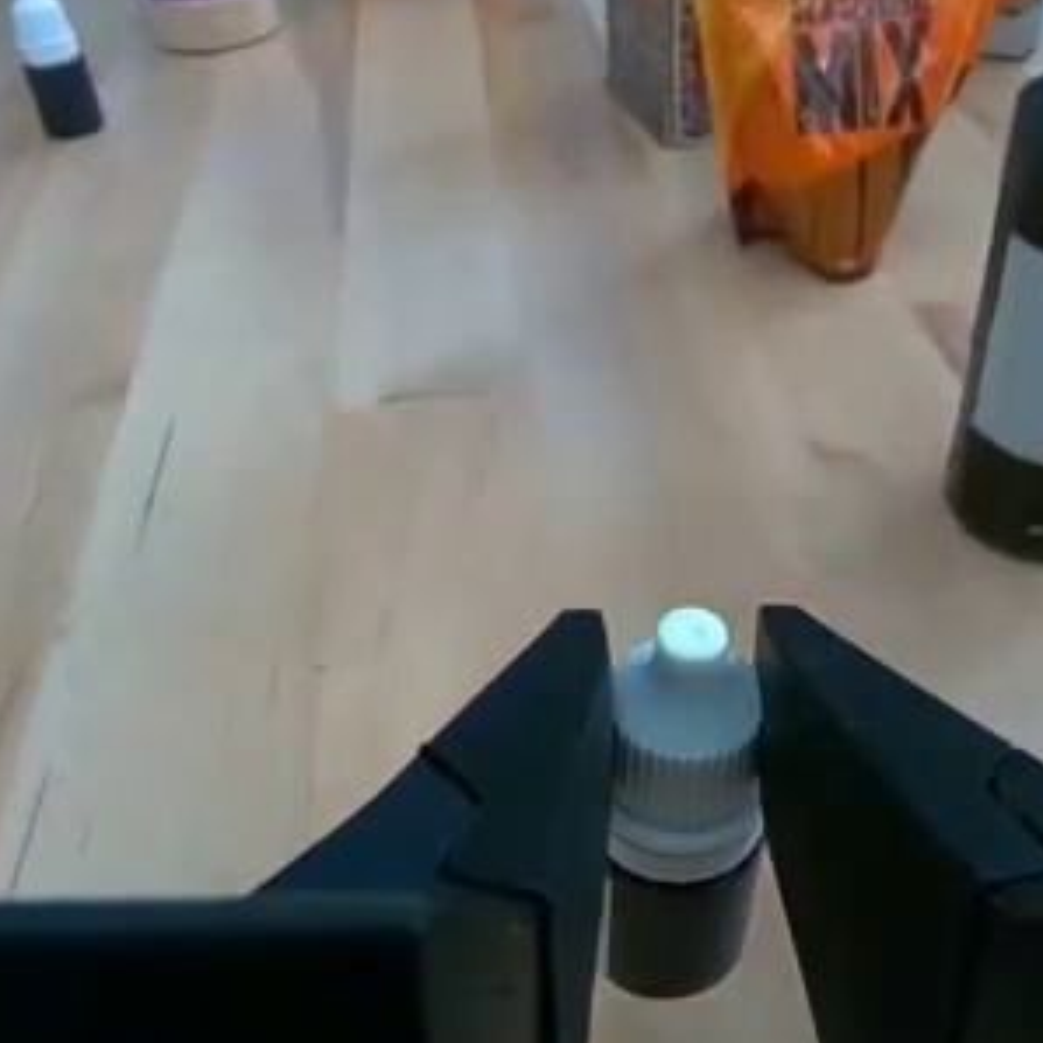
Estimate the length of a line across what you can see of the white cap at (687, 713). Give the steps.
True size ≈ 2.3 cm
Endpoints: (687, 610), (687, 880)
Apparent size = 880 − 610 = 270 px
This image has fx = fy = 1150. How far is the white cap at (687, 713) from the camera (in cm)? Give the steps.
Depth = focal length × true size / apparent size = 1150 × 2.3 / 270 = 9.8 cm
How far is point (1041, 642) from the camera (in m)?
0.185
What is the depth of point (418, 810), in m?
0.068
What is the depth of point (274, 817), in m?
0.166
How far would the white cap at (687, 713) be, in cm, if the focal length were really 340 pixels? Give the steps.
Depth = focal length × true size / apparent size = 340 × 2.3 / 270 = 2.9 cm
